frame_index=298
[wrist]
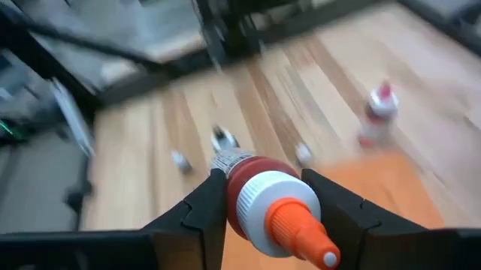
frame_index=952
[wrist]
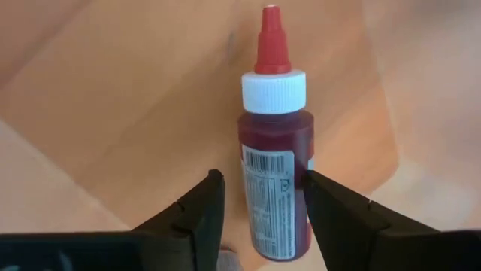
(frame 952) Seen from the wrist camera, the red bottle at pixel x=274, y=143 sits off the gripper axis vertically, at 20 mm up.
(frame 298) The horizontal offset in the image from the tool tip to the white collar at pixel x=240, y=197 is 11 mm to the left.
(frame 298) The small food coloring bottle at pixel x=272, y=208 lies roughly 32 mm from the fingertips.
